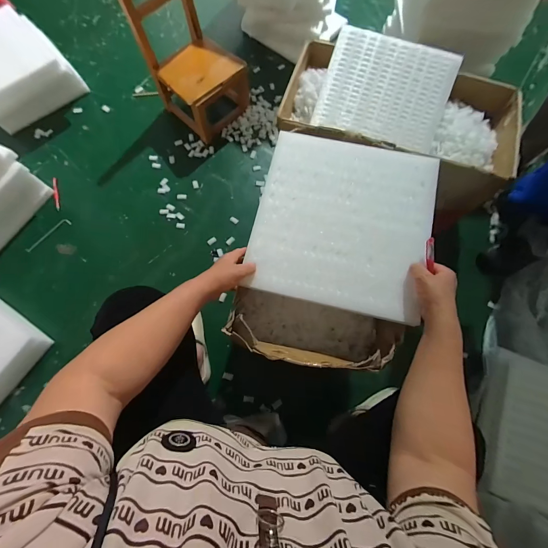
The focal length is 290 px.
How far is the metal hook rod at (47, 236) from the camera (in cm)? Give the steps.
Opposite edges: (25, 250), (69, 220)
Real size ~ 18.6 cm
Apparent size = sqrt((69 - 25)**2 + (250 - 220)**2) = 53 px
Distance from the camera = focal length * real size / apparent size = 290 * 18.6 / 53 = 101.8 cm
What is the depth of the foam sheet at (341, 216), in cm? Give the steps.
Opposite edges: (258, 205), (430, 235)
Real size ~ 33.6 cm
Apparent size = sqrt((430 - 258)**2 + (235 - 205)**2) = 175 px
Distance from the camera = focal length * real size / apparent size = 290 * 33.6 / 175 = 55.7 cm
